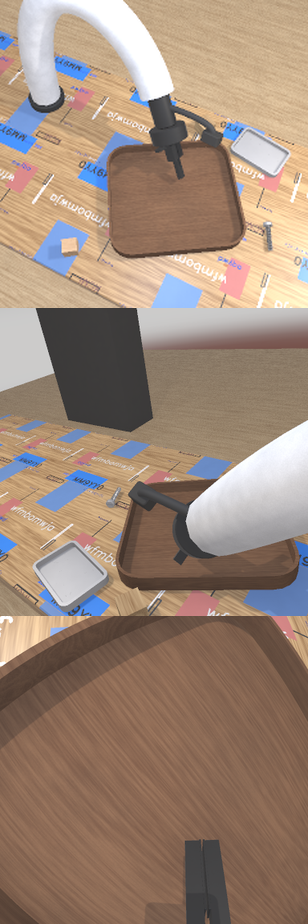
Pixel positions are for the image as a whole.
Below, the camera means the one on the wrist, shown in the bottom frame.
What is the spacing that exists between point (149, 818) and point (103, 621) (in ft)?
0.337

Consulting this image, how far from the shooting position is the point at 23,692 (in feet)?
0.341

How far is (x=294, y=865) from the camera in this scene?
0.507 feet

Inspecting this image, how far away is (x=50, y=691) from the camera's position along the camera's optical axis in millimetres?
110

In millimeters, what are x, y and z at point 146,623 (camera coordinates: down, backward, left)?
(-93, -130, 8)

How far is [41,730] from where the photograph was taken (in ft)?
0.352

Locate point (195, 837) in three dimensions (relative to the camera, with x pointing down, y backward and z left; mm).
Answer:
(38, -129, -23)

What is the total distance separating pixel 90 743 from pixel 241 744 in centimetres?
9.5

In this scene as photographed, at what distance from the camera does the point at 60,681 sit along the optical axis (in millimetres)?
113

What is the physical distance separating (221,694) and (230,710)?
0.49 inches

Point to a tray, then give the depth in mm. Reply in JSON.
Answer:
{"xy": [141, 775], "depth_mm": 122}

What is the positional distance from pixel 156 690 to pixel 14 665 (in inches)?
3.08

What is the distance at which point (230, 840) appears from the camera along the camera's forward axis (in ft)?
0.447

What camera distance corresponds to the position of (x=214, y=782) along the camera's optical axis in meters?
0.137

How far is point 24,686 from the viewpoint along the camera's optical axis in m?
0.101
